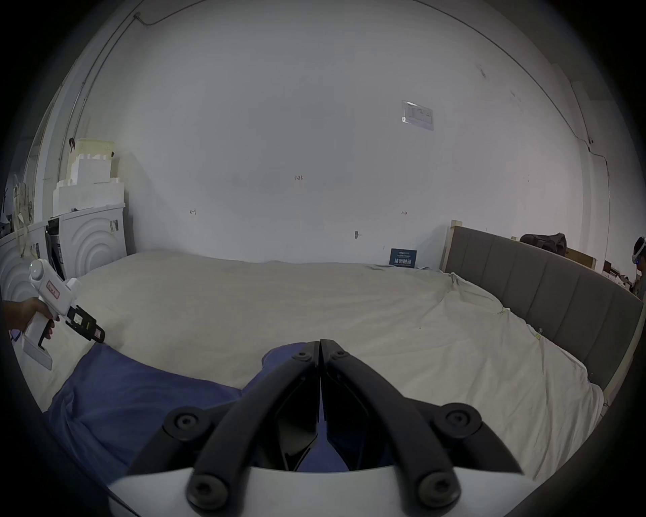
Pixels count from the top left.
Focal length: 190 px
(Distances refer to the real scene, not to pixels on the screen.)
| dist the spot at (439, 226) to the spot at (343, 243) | 636 mm |
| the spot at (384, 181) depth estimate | 975 mm |
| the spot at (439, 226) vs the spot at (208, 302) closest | the spot at (208, 302) |
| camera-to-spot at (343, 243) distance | 1060 mm |
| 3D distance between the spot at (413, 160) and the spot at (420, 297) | 789 mm |
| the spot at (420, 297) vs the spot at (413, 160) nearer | the spot at (420, 297) |
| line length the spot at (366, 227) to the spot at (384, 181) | 279 mm |
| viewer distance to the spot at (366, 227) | 1043 mm |
